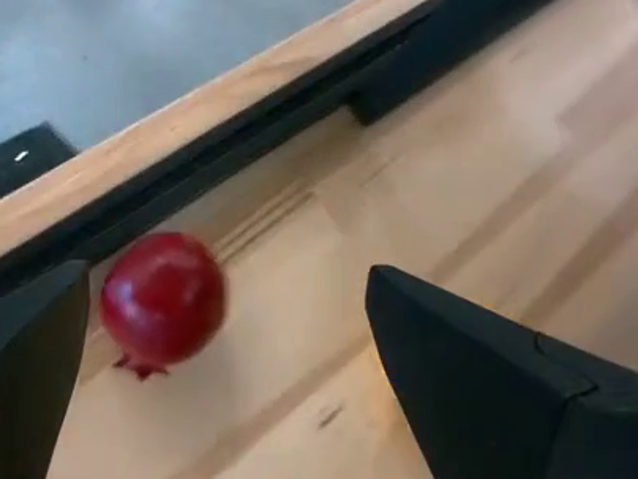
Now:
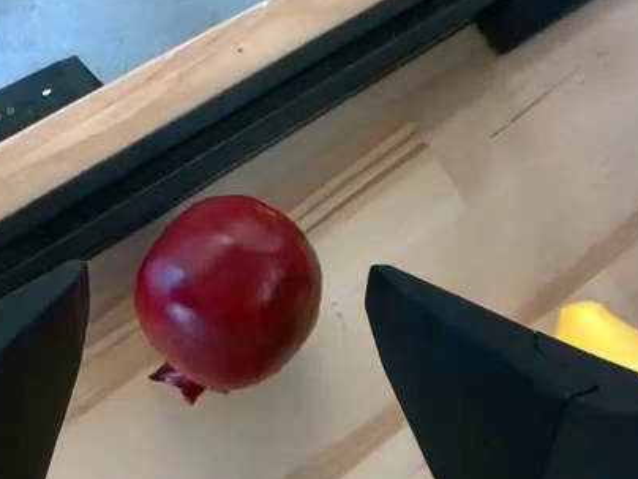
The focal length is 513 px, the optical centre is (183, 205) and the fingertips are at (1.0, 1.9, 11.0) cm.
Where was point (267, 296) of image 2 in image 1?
[190, 299]
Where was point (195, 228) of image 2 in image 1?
[142, 255]
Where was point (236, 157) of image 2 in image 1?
[171, 205]
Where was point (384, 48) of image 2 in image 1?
[276, 124]
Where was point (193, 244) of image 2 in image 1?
[141, 266]
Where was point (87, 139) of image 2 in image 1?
[62, 197]
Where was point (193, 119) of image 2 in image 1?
[140, 180]
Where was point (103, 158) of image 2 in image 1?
[74, 211]
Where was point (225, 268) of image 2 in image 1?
[163, 281]
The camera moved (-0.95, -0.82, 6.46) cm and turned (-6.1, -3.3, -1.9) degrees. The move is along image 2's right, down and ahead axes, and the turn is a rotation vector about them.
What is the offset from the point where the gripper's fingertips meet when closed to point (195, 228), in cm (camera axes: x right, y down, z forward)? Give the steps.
Same point in image 1: (142, 255)
Lens distortion: small
Without the rotation = (142, 255) rotated by (6.1, 3.3, 1.9) degrees = (171, 199)
Shift in y = 199 − 228 = -29 px
Pixels from centre = 199 − 205 = -6 px
Depth = (focal length × move down − pixels from centre × move ahead) / shift = (513 × (-0.82) − (-6) × 6.46) / (-29) = (-420.66 − (-38.76)) / (-29) = -381.9 / (-29) = 13.2 cm
Right of the camera = (x − centre x) × depth / focal length = (195 − 183) × 13.2 / 513 = 0.3 cm
Down from the camera = (y − centre y) × depth / focal length = (228 − 205) × 13.2 / 513 = 0.6 cm
From the fingertips = (right, down, depth) − fingertips = (0.3, 0.6, 13.2) − (1.0, 1.9, 11.0) = (-0.7, -1.3, 2.2) cm
Would closing now pinch that exact spot? no
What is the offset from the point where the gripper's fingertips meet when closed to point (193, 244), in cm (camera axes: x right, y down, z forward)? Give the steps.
Same point in image 1: (141, 266)
Lens distortion: small
Without the rotation = (141, 266) rotated by (6.1, 3.3, 1.9) degrees = (170, 210)
Shift in y = 210 − 244 = -34 px
Pixels from centre = 210 − 205 = 5 px
Depth = (focal length × move down − pixels from centre × move ahead) / shift = (513 × (-0.82) − 5 × 6.46) / (-34) = (-420.66 − 32.3) / (-34) = -452.96 / (-34) = 13.3 cm
Right of the camera = (x − centre x) × depth / focal length = (193 − 183) × 13.3 / 513 = 0.3 cm
Down from the camera = (y − centre y) × depth / focal length = (244 − 205) × 13.3 / 513 = 1.0 cm
From the fingertips = (right, down, depth) − fingertips = (0.3, 1.0, 13.3) − (1.0, 1.9, 11.0) = (-0.7, -0.9, 2.3) cm
Would closing now pinch that exact spot? no
